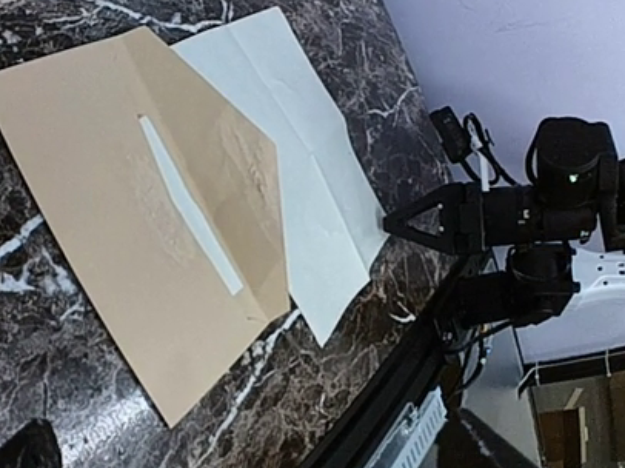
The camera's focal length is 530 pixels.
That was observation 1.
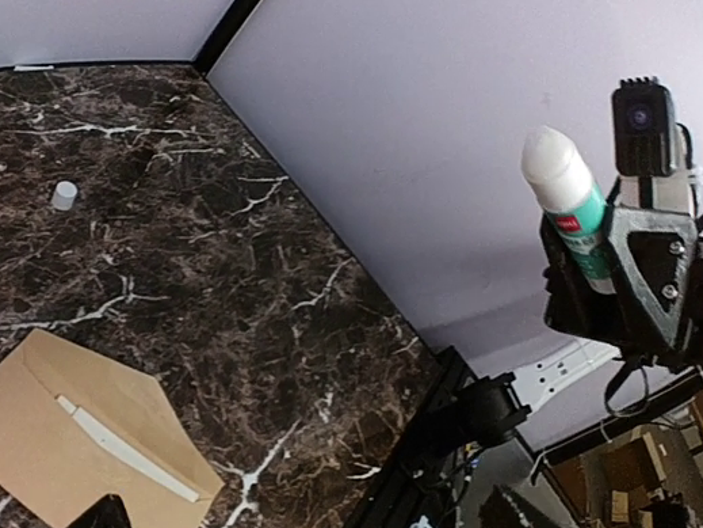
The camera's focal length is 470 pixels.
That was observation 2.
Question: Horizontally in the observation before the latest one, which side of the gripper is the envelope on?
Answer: left

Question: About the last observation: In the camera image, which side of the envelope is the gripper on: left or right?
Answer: right

